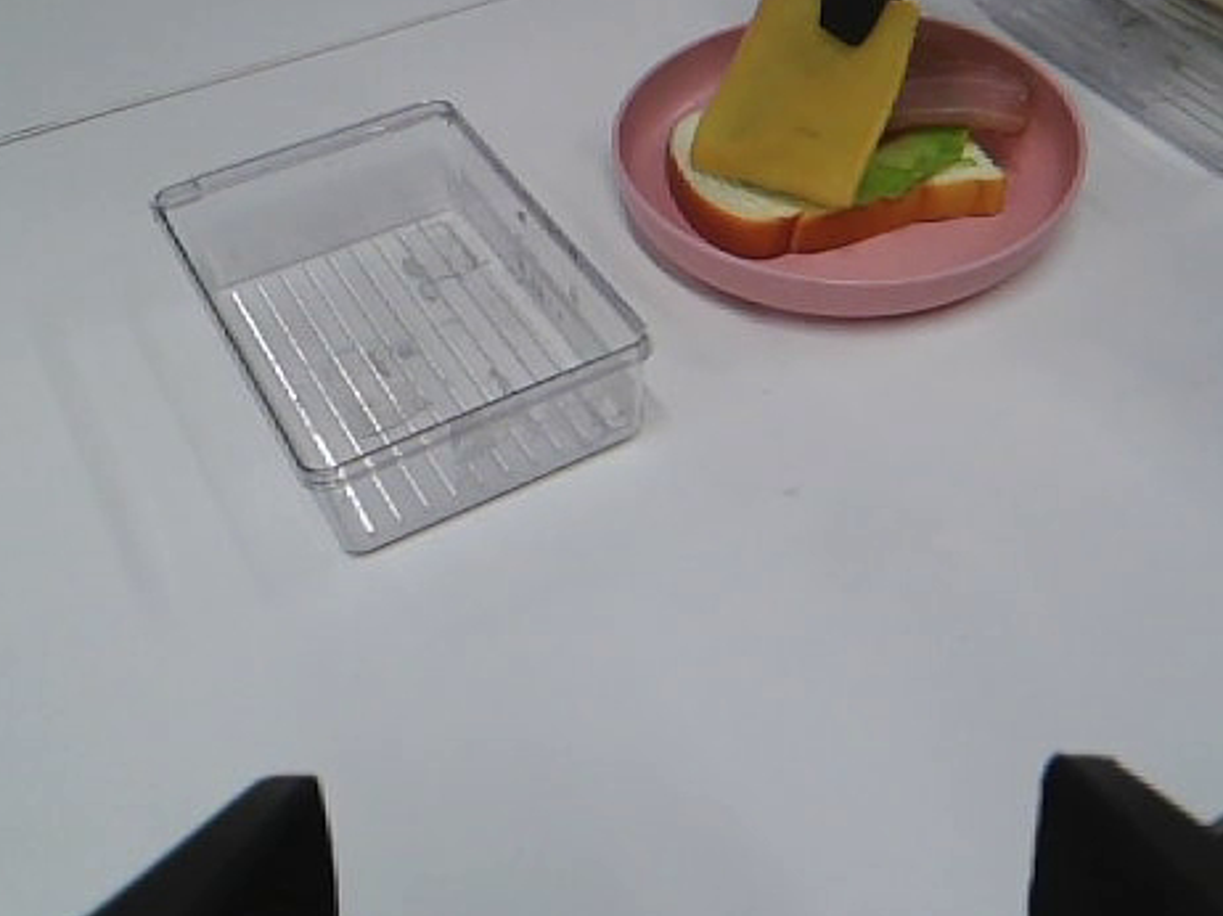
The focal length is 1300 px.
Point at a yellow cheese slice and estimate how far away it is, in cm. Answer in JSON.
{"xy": [798, 115], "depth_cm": 56.1}
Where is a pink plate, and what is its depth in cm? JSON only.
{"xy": [927, 266], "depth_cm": 56.3}
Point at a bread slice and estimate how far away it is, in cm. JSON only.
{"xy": [750, 221], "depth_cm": 55.7}
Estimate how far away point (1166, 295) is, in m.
0.553
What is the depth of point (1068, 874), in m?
0.111
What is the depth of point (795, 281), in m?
0.529
